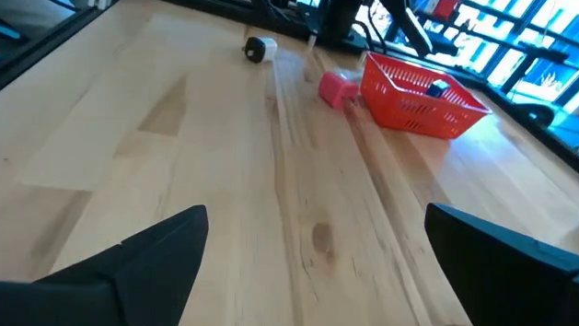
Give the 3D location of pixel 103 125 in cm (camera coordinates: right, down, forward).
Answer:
(-14.8, -3.0, 23.9)

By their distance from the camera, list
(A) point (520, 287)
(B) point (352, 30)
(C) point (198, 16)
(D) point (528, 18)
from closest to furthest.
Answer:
(A) point (520, 287) < (C) point (198, 16) < (B) point (352, 30) < (D) point (528, 18)

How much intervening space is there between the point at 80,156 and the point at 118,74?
125mm

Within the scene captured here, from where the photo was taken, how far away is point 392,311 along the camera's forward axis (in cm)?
18.8

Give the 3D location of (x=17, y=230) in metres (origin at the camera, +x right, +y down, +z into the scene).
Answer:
(-0.145, 0.036, 0.161)

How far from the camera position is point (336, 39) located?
1.818 feet

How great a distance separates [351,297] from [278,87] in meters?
0.272

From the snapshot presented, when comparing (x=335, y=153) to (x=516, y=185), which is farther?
(x=516, y=185)

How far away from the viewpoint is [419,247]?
0.238 metres

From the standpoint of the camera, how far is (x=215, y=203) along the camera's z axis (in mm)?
214

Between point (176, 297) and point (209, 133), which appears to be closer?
point (176, 297)

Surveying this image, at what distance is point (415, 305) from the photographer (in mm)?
196

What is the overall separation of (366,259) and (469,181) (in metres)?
0.207

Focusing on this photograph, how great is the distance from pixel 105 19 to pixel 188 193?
0.312 m

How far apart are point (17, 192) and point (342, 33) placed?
533 millimetres

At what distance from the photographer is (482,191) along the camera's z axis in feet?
1.098

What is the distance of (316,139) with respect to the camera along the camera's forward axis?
315 mm

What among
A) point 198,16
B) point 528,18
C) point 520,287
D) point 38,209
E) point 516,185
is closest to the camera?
point 520,287

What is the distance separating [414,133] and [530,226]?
0.165 meters

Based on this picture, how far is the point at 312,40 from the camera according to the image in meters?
0.542

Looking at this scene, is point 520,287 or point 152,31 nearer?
point 520,287

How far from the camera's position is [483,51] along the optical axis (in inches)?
118.58

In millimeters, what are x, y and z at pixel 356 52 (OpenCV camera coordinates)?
(130, -214, 572)
